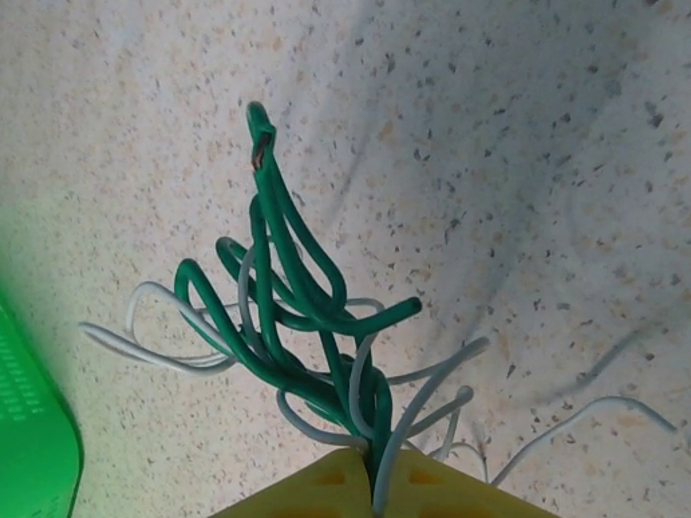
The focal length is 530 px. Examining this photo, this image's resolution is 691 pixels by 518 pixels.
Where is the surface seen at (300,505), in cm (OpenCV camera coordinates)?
(-0.6, 3.4, 7.0)

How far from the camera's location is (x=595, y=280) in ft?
0.43

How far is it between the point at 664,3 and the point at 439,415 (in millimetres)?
117

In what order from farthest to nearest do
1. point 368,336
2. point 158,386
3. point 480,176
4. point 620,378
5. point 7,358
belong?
point 7,358, point 158,386, point 480,176, point 620,378, point 368,336

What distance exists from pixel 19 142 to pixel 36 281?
95 millimetres

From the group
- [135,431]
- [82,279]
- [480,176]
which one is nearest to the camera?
[480,176]

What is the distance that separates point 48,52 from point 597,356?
0.34 metres

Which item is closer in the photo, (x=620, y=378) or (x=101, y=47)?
(x=620, y=378)

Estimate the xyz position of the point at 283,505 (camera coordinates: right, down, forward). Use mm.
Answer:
(-8, 34, 70)

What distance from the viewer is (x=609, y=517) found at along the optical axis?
131mm

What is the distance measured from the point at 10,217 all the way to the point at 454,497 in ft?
1.38

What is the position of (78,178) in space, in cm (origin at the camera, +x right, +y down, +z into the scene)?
(-15.5, -4.7, 31.5)

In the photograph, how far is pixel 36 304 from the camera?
0.38m

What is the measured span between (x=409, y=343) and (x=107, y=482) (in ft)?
0.87

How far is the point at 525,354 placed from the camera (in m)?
0.14

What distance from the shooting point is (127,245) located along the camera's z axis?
284 millimetres

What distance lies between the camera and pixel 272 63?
0.20m

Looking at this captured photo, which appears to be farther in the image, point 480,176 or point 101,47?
point 101,47

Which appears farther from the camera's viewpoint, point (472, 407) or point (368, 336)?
point (472, 407)

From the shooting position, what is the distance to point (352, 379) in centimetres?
9.7

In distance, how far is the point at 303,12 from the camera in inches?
7.38

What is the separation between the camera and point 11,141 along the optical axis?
37.6 centimetres

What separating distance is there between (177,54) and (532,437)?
0.694 ft
